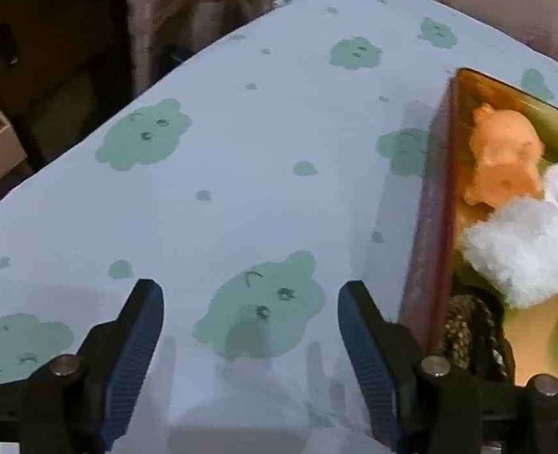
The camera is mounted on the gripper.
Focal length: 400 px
From the viewpoint of this shot, is the spot at <180, 62> under 40 cm away?
No
From the viewpoint of this shot, is the spot at <416, 183> under 20 cm away?
No
From the viewpoint of this shot, is the spot at <235, 324> under 30 cm away?
Yes
